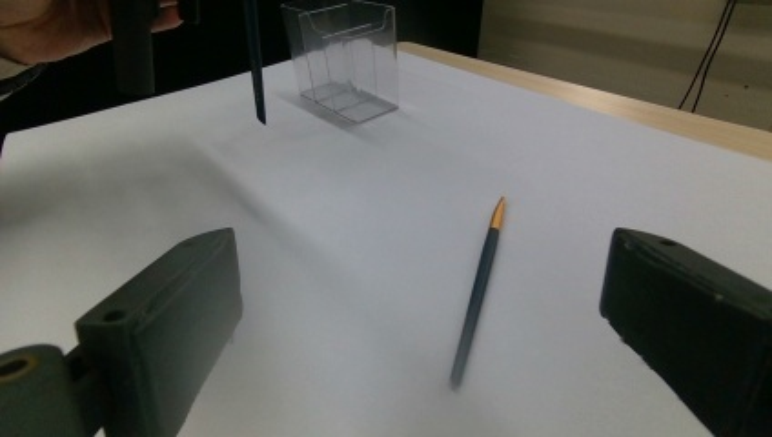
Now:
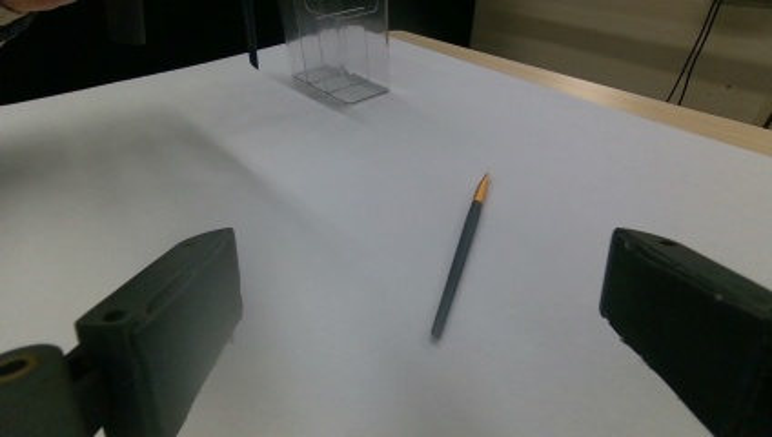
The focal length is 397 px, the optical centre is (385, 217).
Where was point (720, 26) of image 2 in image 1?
[735, 25]
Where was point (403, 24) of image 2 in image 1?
[409, 35]
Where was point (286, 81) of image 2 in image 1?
[294, 99]
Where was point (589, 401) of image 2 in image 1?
out of view
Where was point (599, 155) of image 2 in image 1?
[621, 171]
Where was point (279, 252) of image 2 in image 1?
[288, 285]
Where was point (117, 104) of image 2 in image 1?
[124, 128]
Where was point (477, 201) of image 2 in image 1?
[495, 225]
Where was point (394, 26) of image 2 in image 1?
[401, 38]
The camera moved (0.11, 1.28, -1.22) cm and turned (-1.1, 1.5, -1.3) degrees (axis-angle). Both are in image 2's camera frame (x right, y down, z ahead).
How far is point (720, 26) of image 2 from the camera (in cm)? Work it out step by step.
Match in image 1: (735, 25)
Lens distortion: small
Corrected for the turn = (735, 25) rotated by (1.1, -1.5, 1.3) degrees = (724, 28)
Disparity in x = 724 − 720 = 4 px, too small to triangulate
Depth ≈ 108.8 cm
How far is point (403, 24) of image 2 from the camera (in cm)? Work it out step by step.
Match in image 1: (409, 35)
Lens distortion: small
Corrected for the turn = (409, 35) rotated by (1.1, -1.5, 1.3) degrees = (403, 26)
Disparity in y = 26 − 24 = 2 px, too small to triangulate
Depth ≈ 113.8 cm
